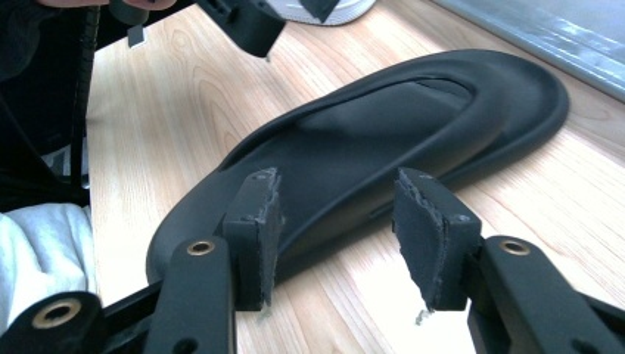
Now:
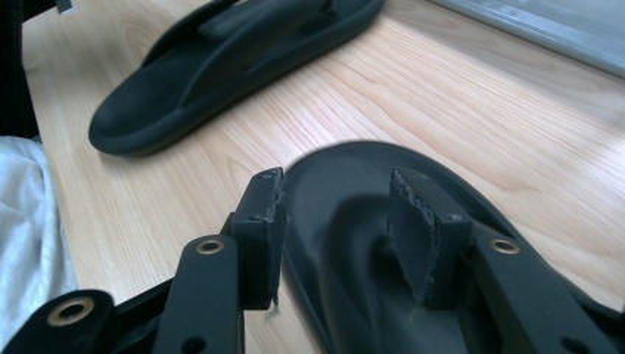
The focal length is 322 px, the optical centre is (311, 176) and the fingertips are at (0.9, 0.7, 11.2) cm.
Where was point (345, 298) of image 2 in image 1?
out of view
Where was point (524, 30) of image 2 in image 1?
out of view
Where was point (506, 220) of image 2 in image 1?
out of view
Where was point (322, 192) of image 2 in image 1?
out of view
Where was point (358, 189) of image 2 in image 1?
out of view
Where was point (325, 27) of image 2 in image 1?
[497, 148]
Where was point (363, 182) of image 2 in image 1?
out of view
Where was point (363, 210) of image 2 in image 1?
out of view
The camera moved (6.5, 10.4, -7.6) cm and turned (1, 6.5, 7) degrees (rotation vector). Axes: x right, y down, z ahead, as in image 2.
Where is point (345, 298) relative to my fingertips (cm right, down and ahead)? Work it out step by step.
Same point in image 1: out of view, so can't triangulate
Depth ≈ 15.9 cm
Right of the camera = (x − centre x) × depth ÷ focal length = (345 − 311) × 15.9 ÷ 322 = 1.7 cm
Down from the camera = (y − centre y) × depth ÷ focal length = (298 − 176) × 15.9 ÷ 322 = 6.0 cm
From the fingertips = (right, down, depth) − fingertips = (1.7, 6.0, 15.9) − (0.9, 0.7, 11.2) = (0.8, 5.3, 4.7) cm
Is that point where the fingertips would close? no
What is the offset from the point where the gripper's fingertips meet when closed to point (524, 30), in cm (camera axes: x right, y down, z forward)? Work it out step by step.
Same point in image 1: out of view, so can't triangulate
Depth ≈ 24.9 cm
Right of the camera ≈ 16.6 cm
Down from the camera ≈ -11.5 cm
From the fingertips = (right, down, depth) − fingertips = (16.6, -11.5, 24.9) − (0.9, 0.7, 11.2) = (15.7, -12.2, 13.7) cm
Is that point where the fingertips would close? no
